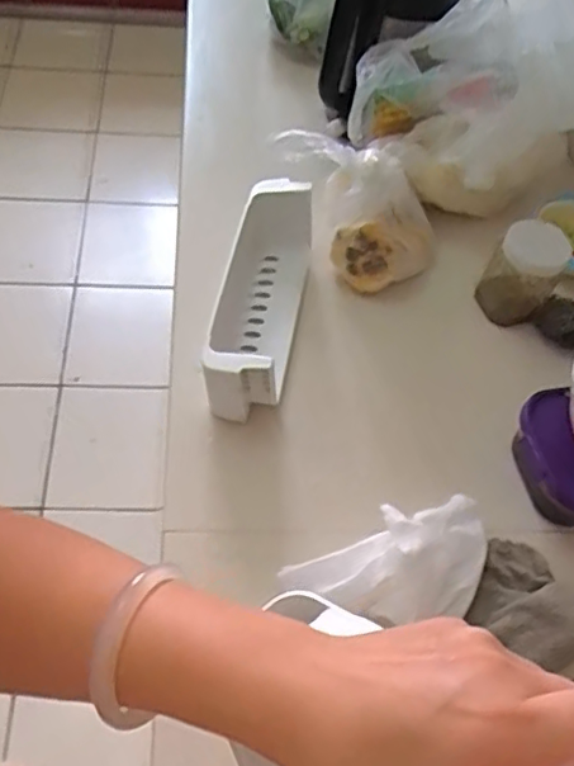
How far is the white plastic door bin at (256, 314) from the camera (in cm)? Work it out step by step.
Edges: (284, 178), (232, 421)
Real size ~ 26.4 cm
Apparent size = sqrt((284 - 232)**2 + (421 - 178)**2) = 249 px
Focal length ~ 720 px
Distance from the camera = focal length * real size / apparent size = 720 * 26.4 / 249 = 76.3 cm
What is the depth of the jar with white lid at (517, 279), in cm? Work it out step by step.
Edges: (550, 223), (494, 324)
Real size ~ 12.7 cm
Apparent size = sqrt((550 - 494)**2 + (324 - 223)**2) = 115 px
Distance from the camera = focal length * real size / apparent size = 720 * 12.7 / 115 = 79.5 cm
